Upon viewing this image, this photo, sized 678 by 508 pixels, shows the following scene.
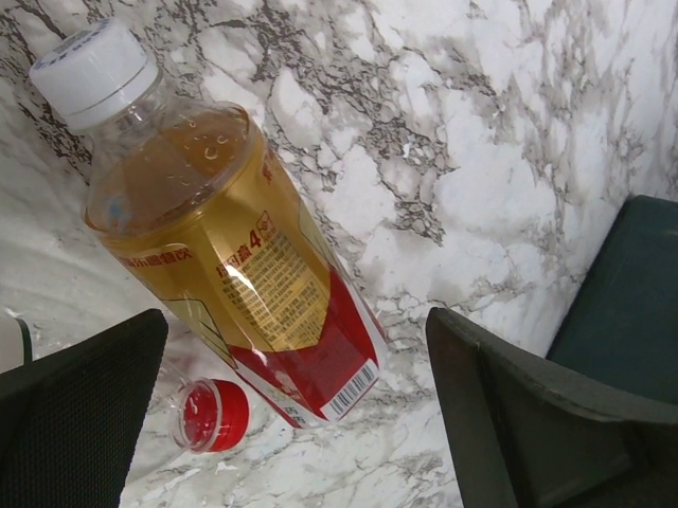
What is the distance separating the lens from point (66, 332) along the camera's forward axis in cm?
18.3

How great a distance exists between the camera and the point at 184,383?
23.4 cm

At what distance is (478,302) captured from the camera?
0.413 meters

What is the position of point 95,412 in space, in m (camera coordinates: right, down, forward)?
(-0.054, 0.035, 0.098)

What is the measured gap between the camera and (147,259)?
0.132 meters

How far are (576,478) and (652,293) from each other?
0.545m

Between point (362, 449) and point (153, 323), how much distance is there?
300 millimetres

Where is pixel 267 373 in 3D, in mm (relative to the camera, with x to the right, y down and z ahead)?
(-28, 47, 180)

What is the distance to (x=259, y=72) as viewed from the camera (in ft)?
0.639

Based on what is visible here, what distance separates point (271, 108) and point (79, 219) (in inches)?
3.67

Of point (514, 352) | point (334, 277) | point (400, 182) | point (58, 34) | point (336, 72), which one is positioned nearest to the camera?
point (514, 352)

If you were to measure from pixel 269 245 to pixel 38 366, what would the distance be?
79mm

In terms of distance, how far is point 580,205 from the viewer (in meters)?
0.475

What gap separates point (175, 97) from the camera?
0.577ft

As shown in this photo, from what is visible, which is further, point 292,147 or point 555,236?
point 555,236

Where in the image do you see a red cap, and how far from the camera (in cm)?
(213, 415), 19.9 cm

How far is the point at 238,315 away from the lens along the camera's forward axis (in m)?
0.154

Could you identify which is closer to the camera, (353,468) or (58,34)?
(58,34)
